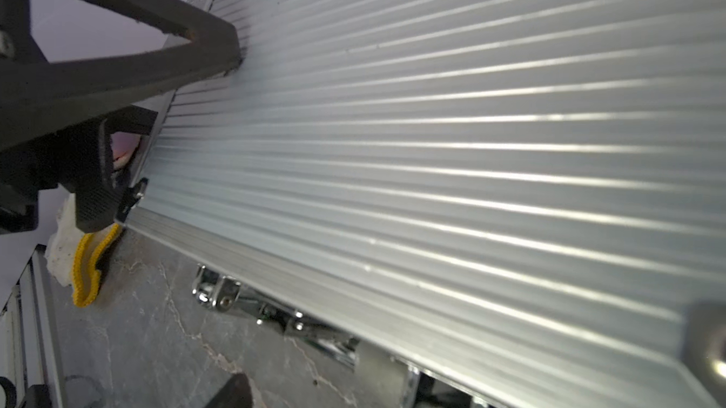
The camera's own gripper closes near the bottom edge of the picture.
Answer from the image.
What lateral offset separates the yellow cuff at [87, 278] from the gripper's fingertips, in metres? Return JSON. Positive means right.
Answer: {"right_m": -0.227}
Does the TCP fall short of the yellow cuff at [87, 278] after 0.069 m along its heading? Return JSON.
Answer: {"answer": true}
